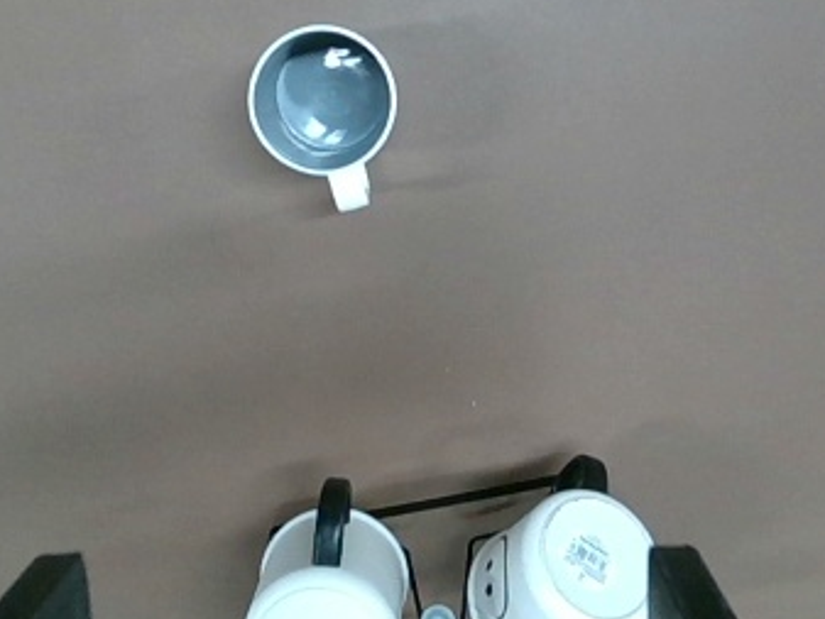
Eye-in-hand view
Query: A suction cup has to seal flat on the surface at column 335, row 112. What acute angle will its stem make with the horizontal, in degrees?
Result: 88
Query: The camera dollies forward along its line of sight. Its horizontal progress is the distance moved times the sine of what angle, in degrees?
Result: 15
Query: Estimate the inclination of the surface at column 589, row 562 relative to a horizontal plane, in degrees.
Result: 37
